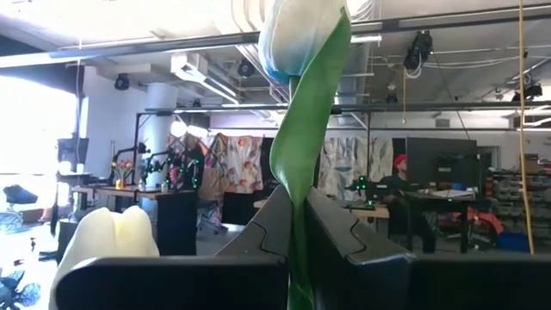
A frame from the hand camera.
Is the point at (543, 220) less than 9.8 m out from the lens? Yes or no?
yes
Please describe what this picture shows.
The picture shows a white and blue tulip with a long green leaf between dark gripper fingers, in a bright workshop-like room with desks, equipment, hanging fabrics and a person in a red cap in the background.
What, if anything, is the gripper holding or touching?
A tulip with a green leaf.
Quick one: depth of the bloom at pixel (293, 35)? Give it in meters. Just the number.
0.10
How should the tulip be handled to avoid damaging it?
Hold it gently by the stem with light force, so that the stem, leaf and petals are not crushed.
Which is closer: the point at (242, 122), the point at (332, 146)?
point at (332, 146)
